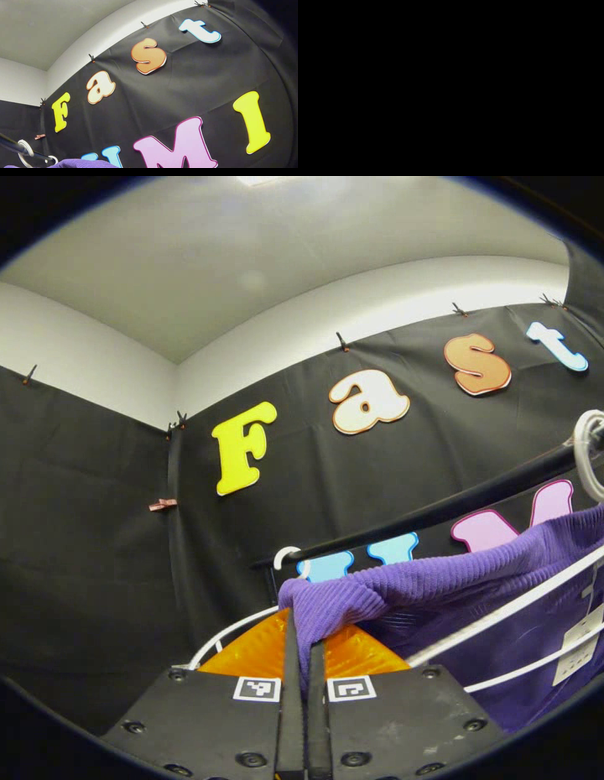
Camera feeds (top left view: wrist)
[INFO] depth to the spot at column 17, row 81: 1.165 m
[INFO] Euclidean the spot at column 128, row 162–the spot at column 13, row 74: 2.144 m
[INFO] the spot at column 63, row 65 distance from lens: 1.624 m
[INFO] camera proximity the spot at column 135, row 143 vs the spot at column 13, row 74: the spot at column 135, row 143
